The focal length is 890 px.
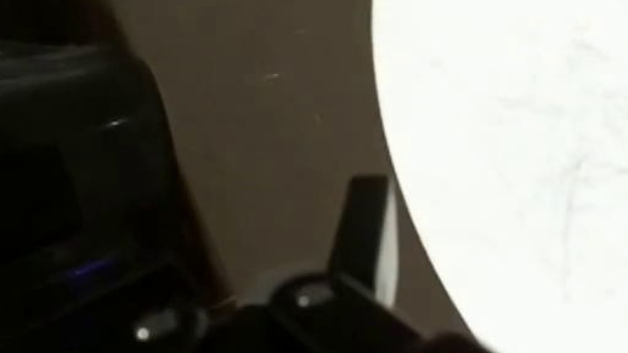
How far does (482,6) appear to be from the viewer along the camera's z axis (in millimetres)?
248

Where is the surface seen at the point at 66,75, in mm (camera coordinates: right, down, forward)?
(-134, -57, 524)

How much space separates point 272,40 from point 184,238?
20.9 cm

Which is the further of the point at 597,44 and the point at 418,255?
the point at 418,255

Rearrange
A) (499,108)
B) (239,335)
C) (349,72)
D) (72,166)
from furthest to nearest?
(72,166)
(349,72)
(499,108)
(239,335)

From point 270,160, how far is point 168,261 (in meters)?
0.176

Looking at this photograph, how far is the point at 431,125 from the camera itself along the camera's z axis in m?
0.279

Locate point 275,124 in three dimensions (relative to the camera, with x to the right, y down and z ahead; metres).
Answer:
(-0.017, -0.025, 0.434)

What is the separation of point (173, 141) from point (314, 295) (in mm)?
440

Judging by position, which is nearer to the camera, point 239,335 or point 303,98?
point 239,335

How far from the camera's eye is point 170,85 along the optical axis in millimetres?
523

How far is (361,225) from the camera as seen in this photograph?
0.138 m

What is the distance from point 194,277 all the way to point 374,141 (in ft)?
0.839

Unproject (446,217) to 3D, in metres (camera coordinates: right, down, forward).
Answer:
(0.043, 0.013, 0.285)

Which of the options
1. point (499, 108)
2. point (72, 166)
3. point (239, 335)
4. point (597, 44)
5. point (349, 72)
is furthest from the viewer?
point (72, 166)

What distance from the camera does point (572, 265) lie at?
0.251 meters

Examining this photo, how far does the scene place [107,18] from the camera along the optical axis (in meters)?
0.564

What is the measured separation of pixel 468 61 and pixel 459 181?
40 millimetres

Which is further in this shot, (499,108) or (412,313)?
(412,313)

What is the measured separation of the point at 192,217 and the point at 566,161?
351 mm

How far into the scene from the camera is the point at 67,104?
0.524 meters

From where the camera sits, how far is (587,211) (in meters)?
0.241

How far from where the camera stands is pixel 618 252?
236 mm
